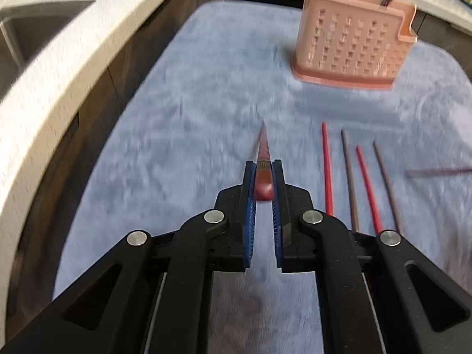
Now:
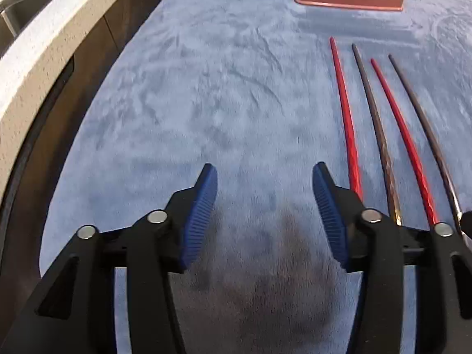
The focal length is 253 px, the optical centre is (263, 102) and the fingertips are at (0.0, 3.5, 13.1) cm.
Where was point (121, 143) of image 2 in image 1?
[132, 212]
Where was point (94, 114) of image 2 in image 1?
[101, 175]
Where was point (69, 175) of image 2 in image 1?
[80, 232]
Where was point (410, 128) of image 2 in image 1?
[381, 215]
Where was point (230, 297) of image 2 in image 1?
[228, 342]
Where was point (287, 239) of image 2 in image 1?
[274, 302]
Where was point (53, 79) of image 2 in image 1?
[60, 136]
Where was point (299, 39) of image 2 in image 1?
[294, 122]
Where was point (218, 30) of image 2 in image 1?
[219, 103]
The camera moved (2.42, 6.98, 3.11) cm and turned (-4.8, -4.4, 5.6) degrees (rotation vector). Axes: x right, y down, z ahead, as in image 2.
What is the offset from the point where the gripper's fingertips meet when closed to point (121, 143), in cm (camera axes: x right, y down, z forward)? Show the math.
Match in image 1: (132, 212)
Lens distortion: too large to triangulate
Depth: about 21.0 cm
Right of the camera: about -13.4 cm
Down from the camera: about 3.9 cm
From the fingertips = (right, down, depth) - fingertips = (-13.4, 3.9, 21.0) - (0.0, 3.5, 13.1) = (-13.4, 0.4, 7.9) cm
Between the fingers? no
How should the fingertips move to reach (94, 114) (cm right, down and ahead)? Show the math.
Match in image 1: (101, 175)
Lens distortion: too large to triangulate
Depth: about 23.1 cm
Right of the camera: about -18.5 cm
Down from the camera: about 1.3 cm
From the fingertips = (right, down, depth) - fingertips = (-18.5, 1.3, 23.1) - (0.0, 3.5, 13.1) = (-18.5, -2.2, 10.0) cm
Between the fingers? no
